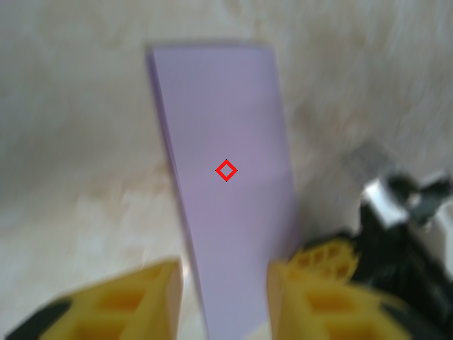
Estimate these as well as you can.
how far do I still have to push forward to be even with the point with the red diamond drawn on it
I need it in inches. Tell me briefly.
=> Around 3.8 in forward.
